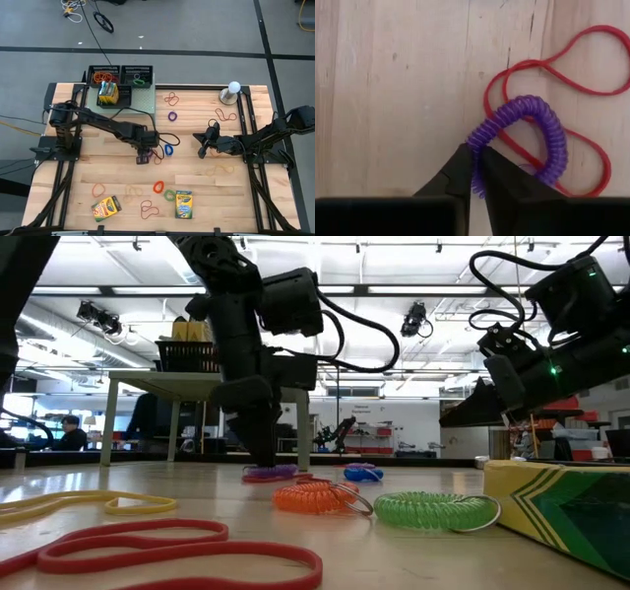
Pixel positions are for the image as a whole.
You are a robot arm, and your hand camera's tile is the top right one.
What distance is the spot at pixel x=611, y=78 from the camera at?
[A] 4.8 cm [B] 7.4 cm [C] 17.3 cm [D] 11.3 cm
[D] 11.3 cm
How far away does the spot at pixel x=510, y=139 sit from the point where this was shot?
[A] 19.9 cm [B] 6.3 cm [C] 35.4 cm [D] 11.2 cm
[D] 11.2 cm
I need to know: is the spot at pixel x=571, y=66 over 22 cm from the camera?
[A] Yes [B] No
[B] No
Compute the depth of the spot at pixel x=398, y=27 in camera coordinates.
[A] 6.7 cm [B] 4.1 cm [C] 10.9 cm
[C] 10.9 cm
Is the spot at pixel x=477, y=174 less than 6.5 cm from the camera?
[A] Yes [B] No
[B] No
